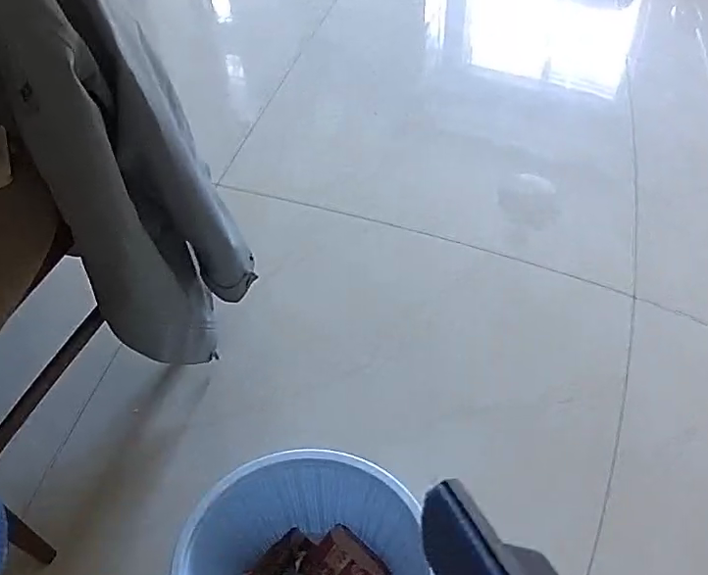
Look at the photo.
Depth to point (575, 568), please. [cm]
Depth: 73.0 cm.
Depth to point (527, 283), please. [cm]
Depth: 99.6 cm.
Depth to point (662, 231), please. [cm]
Depth: 107.0 cm.
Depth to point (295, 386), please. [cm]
Depth: 88.4 cm.
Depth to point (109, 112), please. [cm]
Depth: 46.4 cm.
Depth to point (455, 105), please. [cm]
Depth: 126.3 cm.
